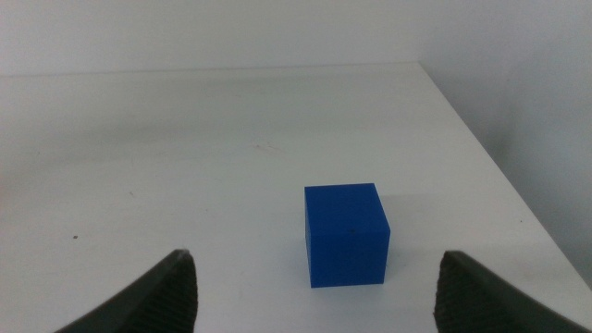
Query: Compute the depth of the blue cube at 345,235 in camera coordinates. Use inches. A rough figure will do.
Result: The depth is 10 in.
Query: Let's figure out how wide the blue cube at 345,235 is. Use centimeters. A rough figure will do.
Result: Around 5 cm, I'd say.
